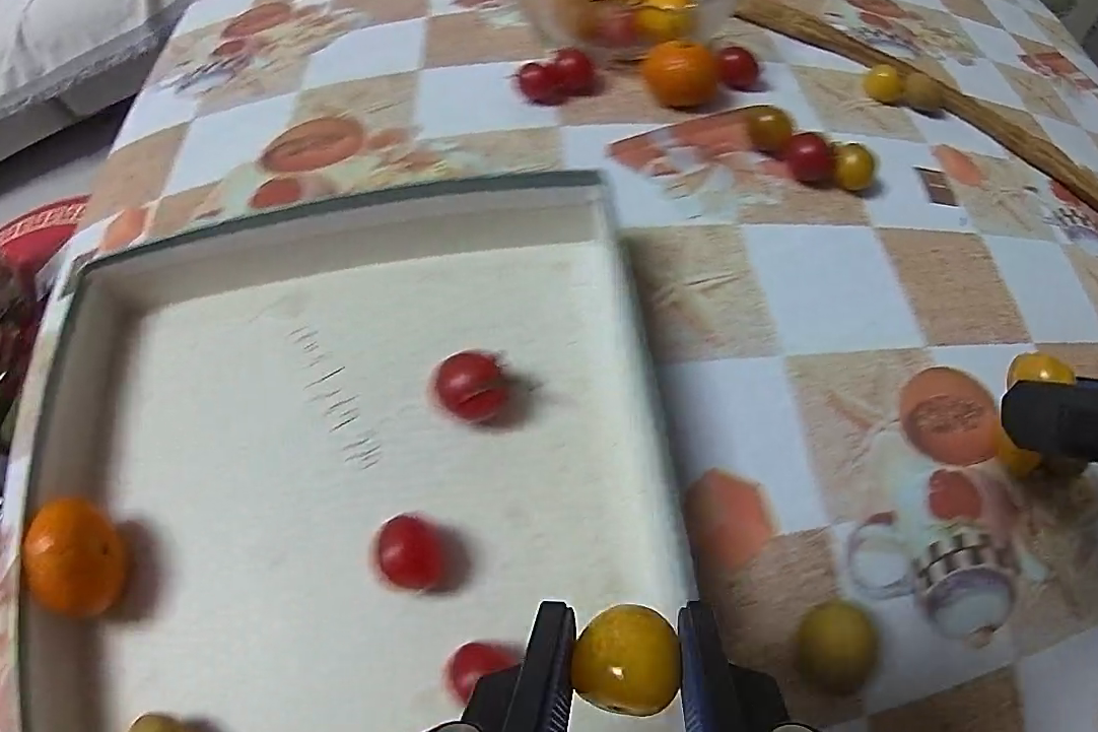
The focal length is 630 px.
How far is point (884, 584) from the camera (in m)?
0.194
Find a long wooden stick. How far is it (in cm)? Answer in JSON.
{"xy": [1057, 167], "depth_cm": 28.7}
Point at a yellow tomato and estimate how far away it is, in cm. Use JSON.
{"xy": [626, 661], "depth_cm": 10.8}
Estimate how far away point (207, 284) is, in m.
0.198
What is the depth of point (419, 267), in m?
0.215
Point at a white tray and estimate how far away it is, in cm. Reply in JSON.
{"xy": [296, 334], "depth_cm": 19.9}
